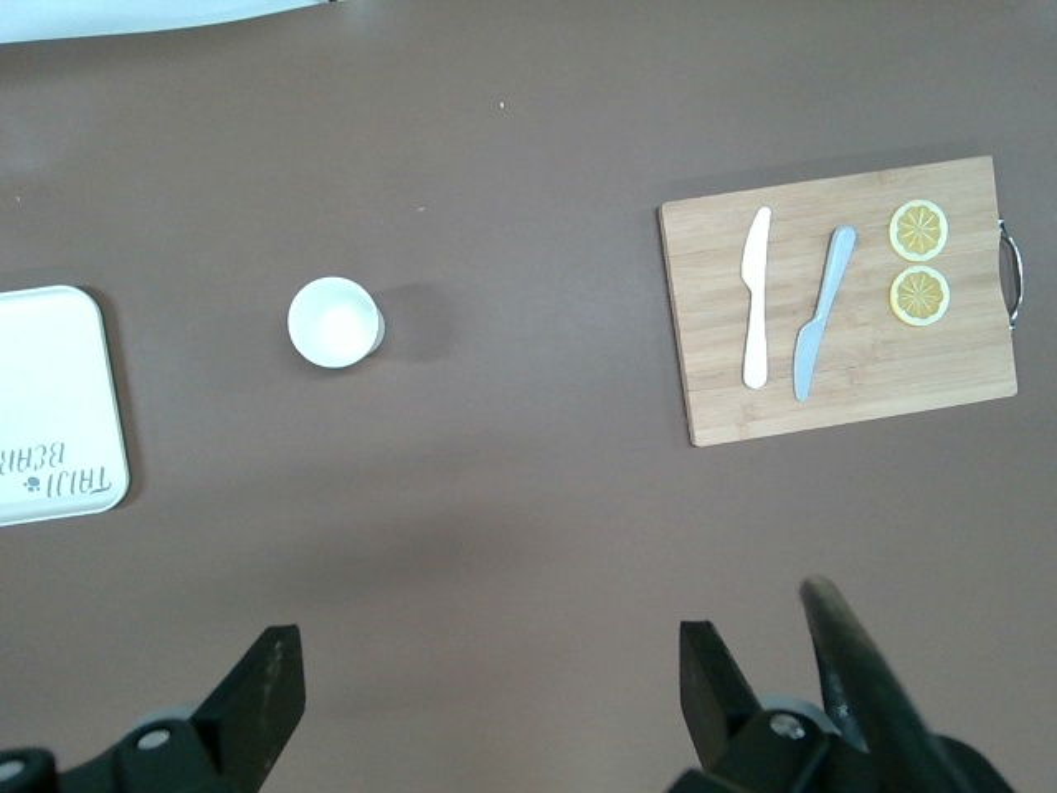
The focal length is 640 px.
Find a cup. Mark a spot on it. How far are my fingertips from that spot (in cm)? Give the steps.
Where the fingertips would meet: at (490, 631), depth ≈ 16.4 cm
Cup: at (336, 322), depth ≈ 56.6 cm
Ahead = object depth - fingertip depth = 56.6 - 16.4 = 40.2 cm
Right of the fingertips ≈ -16.3 cm
Down from the fingertips ≈ -12.7 cm
Total distance = √(ahead² + right² + down²) = √(40.2² + (-16.3)² + (-12.7)²) = 45.2 cm
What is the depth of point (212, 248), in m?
0.615
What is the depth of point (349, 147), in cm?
61.2
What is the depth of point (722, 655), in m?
0.127
